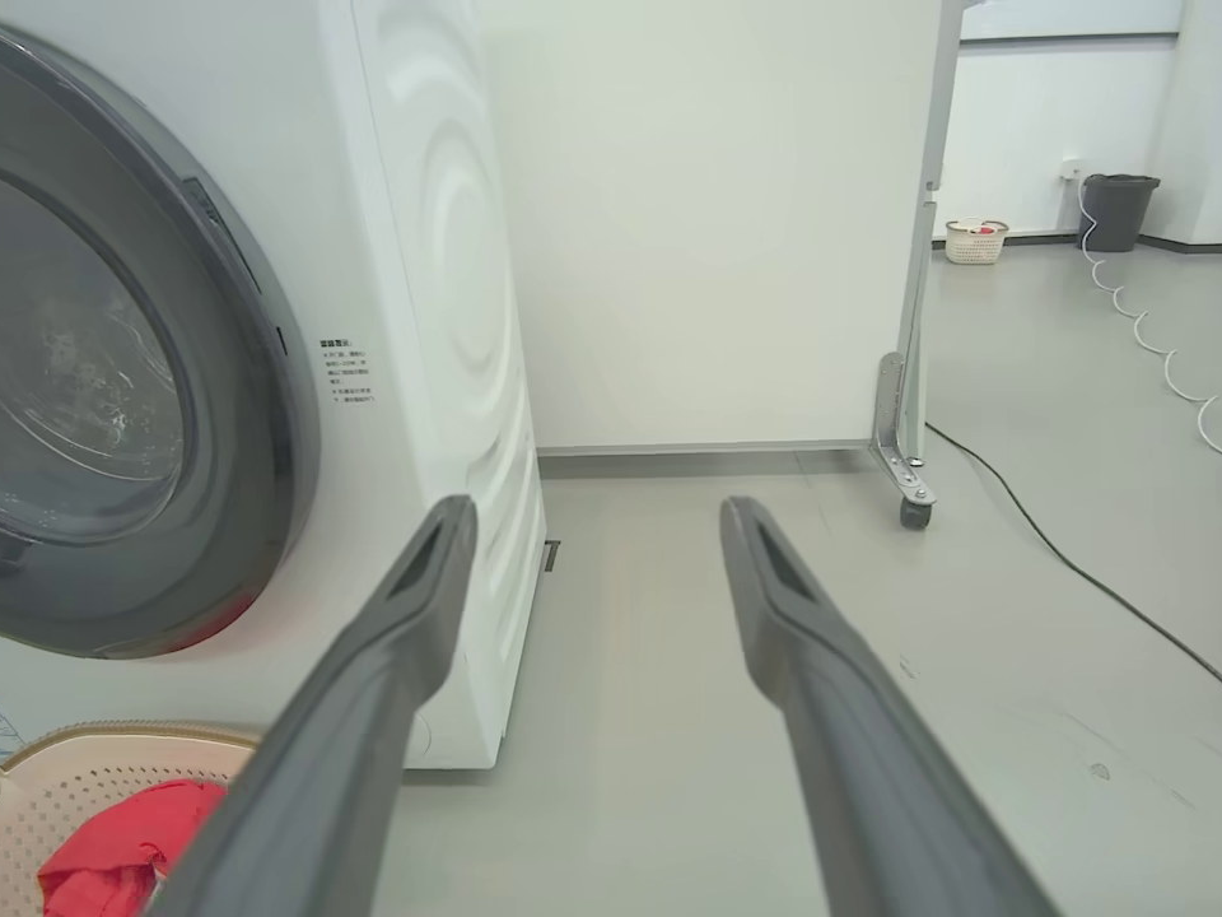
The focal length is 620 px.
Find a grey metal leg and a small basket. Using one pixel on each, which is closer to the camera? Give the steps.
Grey metal leg: at (894, 364), depth ≈ 103.0 cm
Small basket: at (973, 246), depth ≈ 259.9 cm
Comparison: 103.0 < 259.9
Closer: grey metal leg
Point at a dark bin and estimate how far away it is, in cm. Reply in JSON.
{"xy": [1114, 192], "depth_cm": 252.0}
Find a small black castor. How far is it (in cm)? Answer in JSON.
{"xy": [915, 511], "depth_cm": 93.9}
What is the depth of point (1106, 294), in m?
1.981
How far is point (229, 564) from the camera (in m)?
0.443
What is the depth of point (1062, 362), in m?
1.501
